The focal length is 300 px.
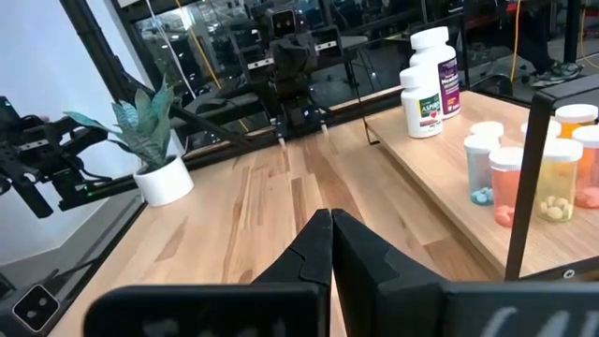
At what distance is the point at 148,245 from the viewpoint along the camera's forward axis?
1.552ft

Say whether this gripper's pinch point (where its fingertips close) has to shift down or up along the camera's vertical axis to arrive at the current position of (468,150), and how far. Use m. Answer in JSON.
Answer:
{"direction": "up", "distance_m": 0.036}

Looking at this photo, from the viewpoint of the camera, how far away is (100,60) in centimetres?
62.9

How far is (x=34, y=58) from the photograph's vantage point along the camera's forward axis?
7.689 ft

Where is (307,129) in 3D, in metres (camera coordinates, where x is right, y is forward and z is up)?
(0.005, 0.725, 0.095)

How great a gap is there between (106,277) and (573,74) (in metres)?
3.38

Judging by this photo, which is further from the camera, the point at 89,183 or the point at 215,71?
the point at 215,71

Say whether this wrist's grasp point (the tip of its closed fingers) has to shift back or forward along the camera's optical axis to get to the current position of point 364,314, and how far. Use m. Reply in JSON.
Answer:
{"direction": "back", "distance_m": 0.043}

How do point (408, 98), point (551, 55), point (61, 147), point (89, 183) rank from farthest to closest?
point (551, 55), point (89, 183), point (61, 147), point (408, 98)

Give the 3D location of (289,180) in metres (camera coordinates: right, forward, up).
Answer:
(-0.028, 0.546, -0.019)

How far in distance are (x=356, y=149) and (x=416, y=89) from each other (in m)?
0.19

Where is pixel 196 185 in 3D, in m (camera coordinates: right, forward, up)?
(-0.234, 0.646, -0.035)

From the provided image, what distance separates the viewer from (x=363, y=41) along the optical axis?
3.397ft

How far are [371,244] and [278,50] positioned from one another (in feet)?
1.66

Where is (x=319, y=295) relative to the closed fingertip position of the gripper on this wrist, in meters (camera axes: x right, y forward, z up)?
(-0.009, -0.074, 0.004)

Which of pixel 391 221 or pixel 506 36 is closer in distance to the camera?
pixel 391 221

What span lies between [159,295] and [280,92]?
693 mm

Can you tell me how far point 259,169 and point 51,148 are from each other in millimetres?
438

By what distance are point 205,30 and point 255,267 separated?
3.54 metres

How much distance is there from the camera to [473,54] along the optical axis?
314.6cm

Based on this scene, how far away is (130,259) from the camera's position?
0.45 m

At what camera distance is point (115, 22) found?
2961 millimetres

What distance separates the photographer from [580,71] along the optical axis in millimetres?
2507

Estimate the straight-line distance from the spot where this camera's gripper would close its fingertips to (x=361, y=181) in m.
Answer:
0.37

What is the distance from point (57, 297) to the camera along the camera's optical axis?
1.297ft

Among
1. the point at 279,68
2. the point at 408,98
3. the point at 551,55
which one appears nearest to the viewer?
the point at 408,98

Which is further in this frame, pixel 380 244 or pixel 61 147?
pixel 61 147
